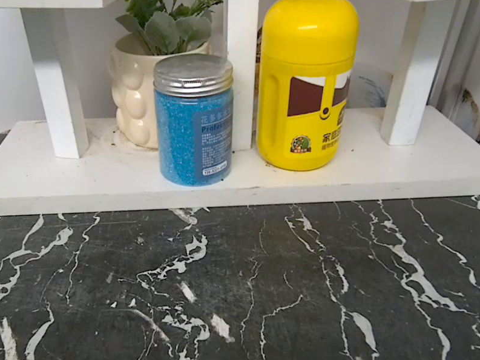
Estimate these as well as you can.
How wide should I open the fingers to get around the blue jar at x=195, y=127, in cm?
6.1cm.
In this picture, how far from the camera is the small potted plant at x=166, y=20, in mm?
343mm.
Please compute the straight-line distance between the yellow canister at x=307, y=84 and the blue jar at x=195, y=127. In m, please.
0.090m.
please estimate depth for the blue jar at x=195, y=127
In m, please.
0.313m.
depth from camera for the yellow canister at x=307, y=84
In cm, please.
30.8cm.
